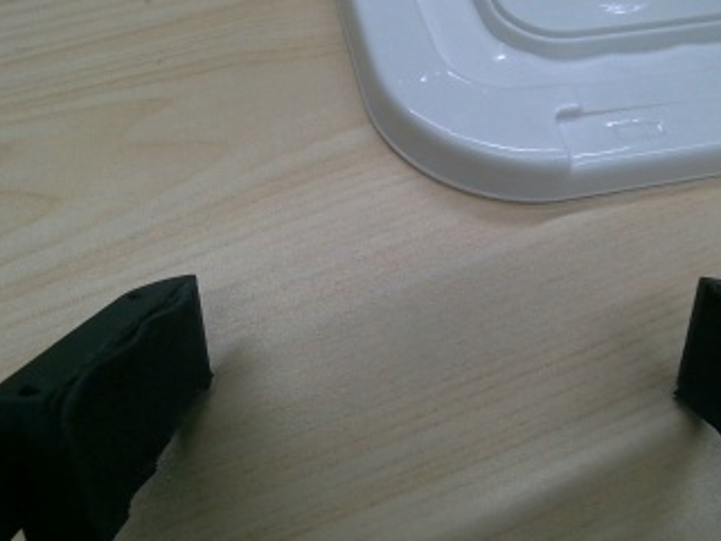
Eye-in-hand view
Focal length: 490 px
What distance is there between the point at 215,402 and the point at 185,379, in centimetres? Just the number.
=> 2.2
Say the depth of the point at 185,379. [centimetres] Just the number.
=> 8.0
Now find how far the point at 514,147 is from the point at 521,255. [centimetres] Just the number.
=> 2.4
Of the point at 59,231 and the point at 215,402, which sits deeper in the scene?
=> point at 59,231
